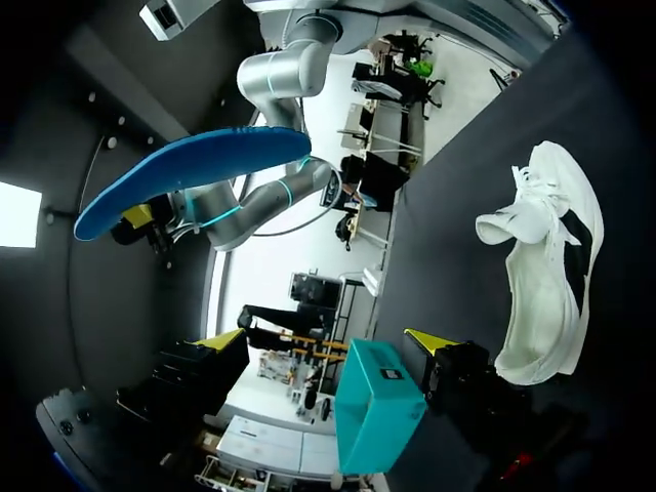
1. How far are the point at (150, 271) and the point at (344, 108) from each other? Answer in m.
My estimate is 4.08 m.
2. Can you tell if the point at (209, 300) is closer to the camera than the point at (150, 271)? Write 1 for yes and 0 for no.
0
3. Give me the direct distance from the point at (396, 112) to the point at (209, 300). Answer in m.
I'd say 4.45 m.
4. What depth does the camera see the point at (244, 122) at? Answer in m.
2.91 m or so.
